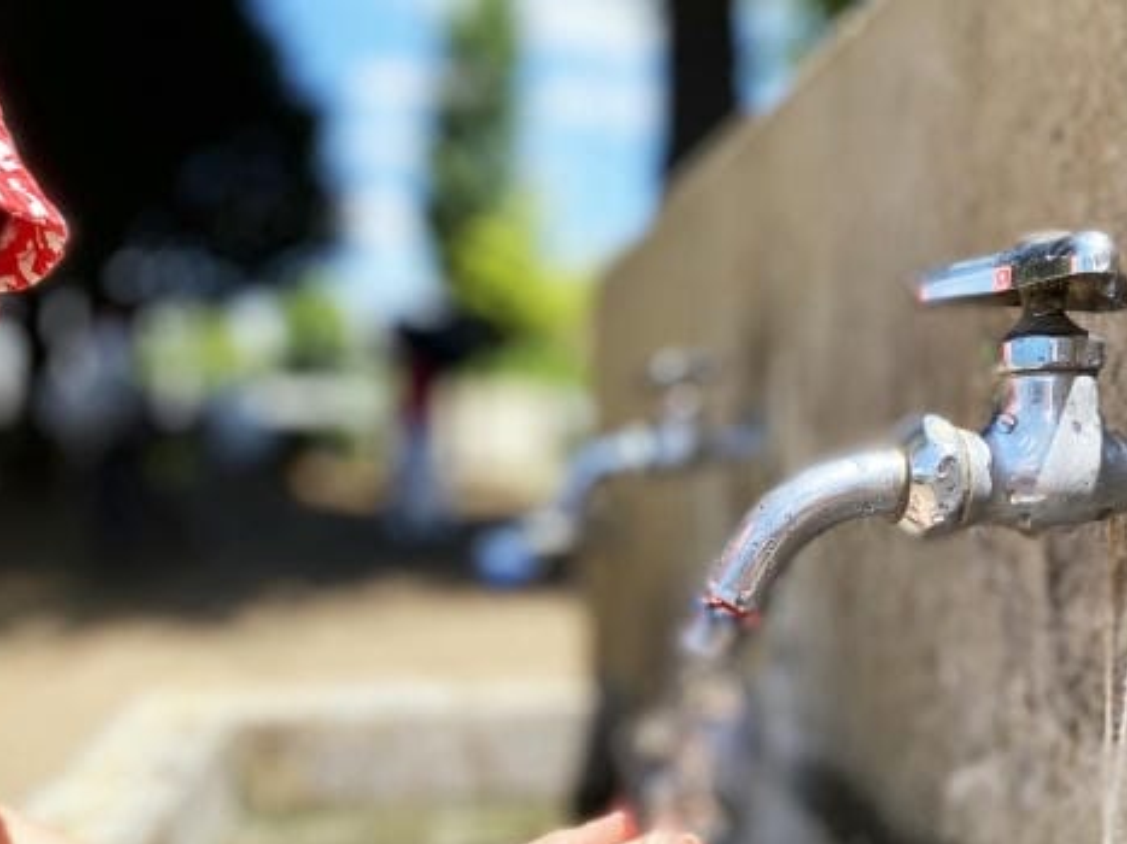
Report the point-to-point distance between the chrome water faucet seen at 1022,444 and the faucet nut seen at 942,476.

23mm

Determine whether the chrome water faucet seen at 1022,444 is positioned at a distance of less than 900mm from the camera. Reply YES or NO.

YES

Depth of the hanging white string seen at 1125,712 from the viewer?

600mm

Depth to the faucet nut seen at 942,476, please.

557mm

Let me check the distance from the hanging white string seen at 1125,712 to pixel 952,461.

94mm

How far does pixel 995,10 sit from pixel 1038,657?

220mm

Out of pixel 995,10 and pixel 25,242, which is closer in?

pixel 25,242

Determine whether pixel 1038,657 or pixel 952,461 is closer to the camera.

pixel 952,461

